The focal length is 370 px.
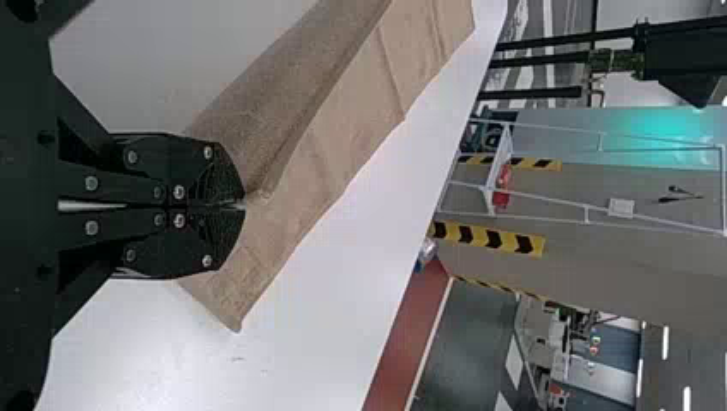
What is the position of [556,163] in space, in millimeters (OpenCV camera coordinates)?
(1290, -279, 2554)

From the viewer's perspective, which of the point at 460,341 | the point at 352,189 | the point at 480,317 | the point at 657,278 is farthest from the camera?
the point at 480,317

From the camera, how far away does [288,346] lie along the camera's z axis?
45.1 centimetres

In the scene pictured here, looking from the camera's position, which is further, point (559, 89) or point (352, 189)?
point (559, 89)

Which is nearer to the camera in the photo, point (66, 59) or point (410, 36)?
point (66, 59)

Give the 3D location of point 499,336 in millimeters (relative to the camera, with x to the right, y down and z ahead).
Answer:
(1914, 1945, 5430)

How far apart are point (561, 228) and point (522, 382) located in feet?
22.09

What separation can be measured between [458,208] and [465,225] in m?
0.15

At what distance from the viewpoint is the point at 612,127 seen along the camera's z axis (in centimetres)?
257.1

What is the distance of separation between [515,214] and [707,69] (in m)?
1.18

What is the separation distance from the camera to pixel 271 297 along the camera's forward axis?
1.371 ft

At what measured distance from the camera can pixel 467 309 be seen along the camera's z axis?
3.90m

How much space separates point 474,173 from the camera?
9.027ft

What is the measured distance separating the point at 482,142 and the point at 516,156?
12.66 inches

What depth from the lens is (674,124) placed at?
2.40 meters

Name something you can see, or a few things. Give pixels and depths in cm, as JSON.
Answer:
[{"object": "towel", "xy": [318, 161], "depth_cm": 44.1}]

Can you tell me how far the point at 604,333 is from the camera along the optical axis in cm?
1197.7

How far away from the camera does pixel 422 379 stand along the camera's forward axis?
3.06m
